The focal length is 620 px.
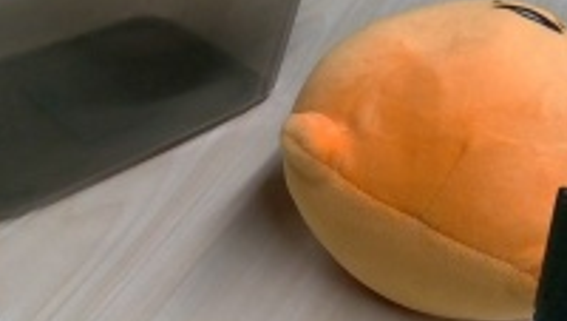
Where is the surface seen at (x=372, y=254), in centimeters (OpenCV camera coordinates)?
(3.0, 3.2, 21.8)

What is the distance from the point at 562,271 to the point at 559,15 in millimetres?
462

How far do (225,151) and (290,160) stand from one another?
0.331ft

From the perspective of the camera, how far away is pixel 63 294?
230 mm

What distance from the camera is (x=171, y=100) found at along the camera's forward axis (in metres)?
0.28

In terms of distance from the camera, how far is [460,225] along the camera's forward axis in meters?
0.20

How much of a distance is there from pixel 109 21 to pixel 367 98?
0.337 ft

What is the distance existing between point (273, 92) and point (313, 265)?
13.1 cm

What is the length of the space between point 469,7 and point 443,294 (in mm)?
110

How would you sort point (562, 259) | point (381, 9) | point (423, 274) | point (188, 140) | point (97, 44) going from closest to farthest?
point (562, 259)
point (423, 274)
point (97, 44)
point (188, 140)
point (381, 9)

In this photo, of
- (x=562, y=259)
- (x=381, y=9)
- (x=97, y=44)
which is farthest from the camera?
(x=381, y=9)

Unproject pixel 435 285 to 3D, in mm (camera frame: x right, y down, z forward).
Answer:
(50, 42, 214)

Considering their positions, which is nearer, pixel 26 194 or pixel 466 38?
pixel 466 38

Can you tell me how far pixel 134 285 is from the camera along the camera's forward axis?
239 mm

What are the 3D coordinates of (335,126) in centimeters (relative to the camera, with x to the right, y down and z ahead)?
(1.7, -1.2, 21.3)

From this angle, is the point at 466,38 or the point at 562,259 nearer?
the point at 562,259

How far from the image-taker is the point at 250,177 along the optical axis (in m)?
0.30

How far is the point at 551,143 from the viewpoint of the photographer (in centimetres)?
20.5

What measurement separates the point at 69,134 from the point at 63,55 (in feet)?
0.13

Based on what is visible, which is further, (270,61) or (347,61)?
(270,61)

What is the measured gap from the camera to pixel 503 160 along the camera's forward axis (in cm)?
19.9

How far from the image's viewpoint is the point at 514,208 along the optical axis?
0.20 meters

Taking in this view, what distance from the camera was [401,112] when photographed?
20.9cm
